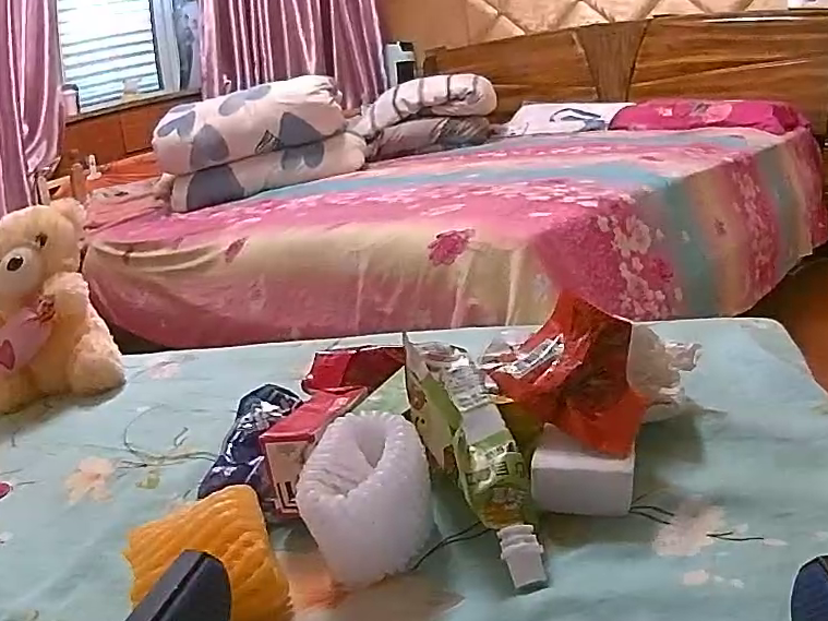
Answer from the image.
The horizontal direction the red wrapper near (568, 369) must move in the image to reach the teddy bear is left.
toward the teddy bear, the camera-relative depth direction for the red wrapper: farther
